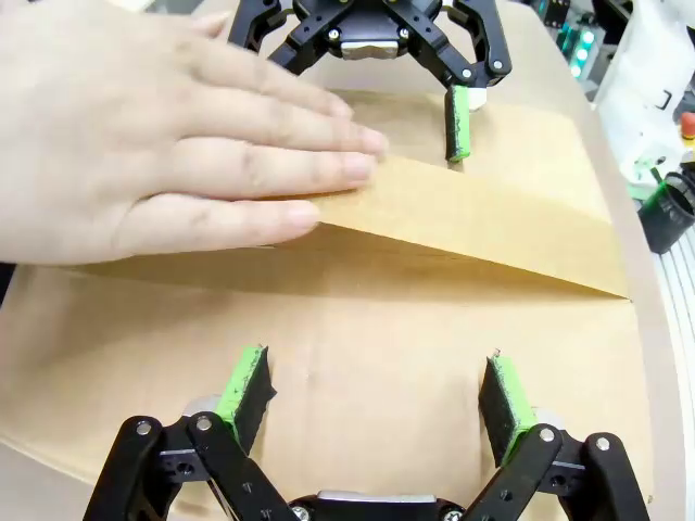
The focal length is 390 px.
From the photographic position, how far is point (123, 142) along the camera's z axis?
0.10 metres

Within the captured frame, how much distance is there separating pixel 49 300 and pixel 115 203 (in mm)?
121

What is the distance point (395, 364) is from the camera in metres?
0.15

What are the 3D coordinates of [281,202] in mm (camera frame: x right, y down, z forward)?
(-23, -22, 135)

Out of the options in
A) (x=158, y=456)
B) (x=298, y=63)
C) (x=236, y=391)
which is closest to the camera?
(x=158, y=456)

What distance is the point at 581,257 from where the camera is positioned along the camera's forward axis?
0.564 ft

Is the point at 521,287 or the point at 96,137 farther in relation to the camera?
the point at 521,287

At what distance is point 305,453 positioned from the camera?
0.14 metres

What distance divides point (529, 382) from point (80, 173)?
7.06 inches

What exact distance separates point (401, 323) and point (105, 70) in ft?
0.48

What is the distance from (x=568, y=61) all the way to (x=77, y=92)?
2230 mm

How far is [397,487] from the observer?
0.13 m

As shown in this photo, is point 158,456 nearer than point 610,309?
Yes

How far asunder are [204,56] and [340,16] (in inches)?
4.19

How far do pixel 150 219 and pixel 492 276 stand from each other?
0.473 feet

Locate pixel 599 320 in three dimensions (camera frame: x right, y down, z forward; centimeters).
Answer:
(12.0, 2.6, 16.0)

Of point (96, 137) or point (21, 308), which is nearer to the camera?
point (96, 137)

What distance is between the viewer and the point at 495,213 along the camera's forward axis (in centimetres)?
17.4

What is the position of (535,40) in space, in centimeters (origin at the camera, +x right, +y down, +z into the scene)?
(28.4, -34.1, 47.8)

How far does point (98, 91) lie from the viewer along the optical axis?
0.09 metres

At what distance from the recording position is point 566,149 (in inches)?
8.47

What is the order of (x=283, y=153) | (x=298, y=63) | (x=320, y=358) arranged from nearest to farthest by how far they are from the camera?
1. (x=283, y=153)
2. (x=320, y=358)
3. (x=298, y=63)

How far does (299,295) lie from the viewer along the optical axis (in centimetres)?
17.2
